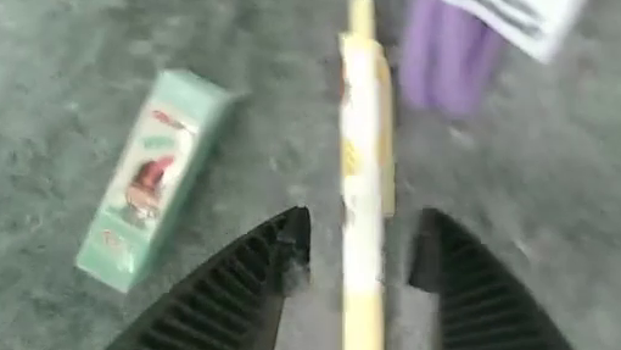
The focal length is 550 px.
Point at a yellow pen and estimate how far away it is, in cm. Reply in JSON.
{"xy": [363, 123], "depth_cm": 14.7}
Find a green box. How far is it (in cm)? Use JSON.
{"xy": [151, 176], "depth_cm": 15.1}
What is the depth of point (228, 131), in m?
0.16
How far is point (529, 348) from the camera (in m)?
0.09
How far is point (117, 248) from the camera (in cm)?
15.3
